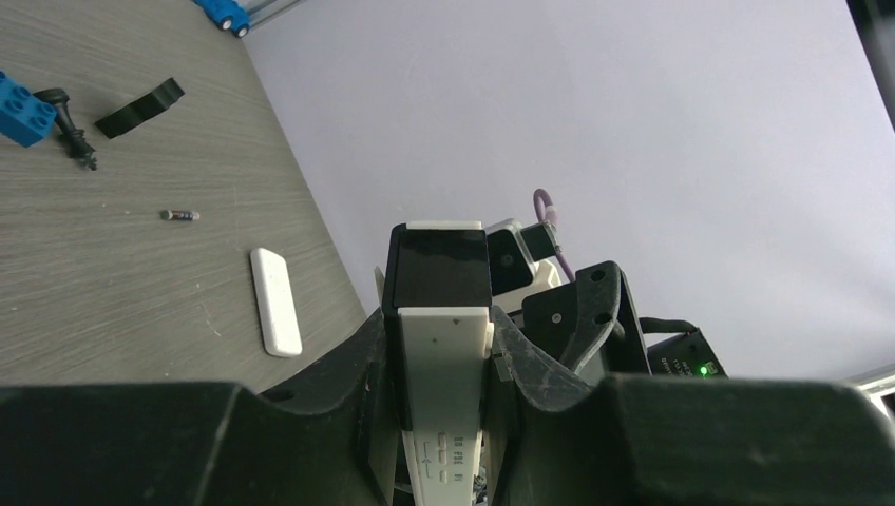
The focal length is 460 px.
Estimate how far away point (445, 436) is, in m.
0.129
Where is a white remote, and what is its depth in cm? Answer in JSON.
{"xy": [281, 334], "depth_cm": 52.0}
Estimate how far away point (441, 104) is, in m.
0.797
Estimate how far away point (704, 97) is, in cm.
74.8
